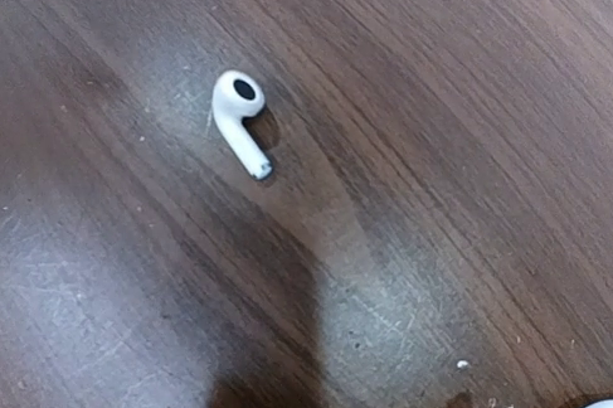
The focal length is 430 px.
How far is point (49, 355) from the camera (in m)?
0.108
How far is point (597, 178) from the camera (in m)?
0.124
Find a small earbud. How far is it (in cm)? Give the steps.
Location: (239, 98)
Endpoints: (235, 71), (244, 167)
Apparent size = √((244 - 235)² + (167 - 71)²) = 96 px
True size ≈ 2.7 cm
Depth = focal length × true size / apparent size = 430 × 2.7 / 96 = 12.1 cm
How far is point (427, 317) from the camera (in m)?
0.114
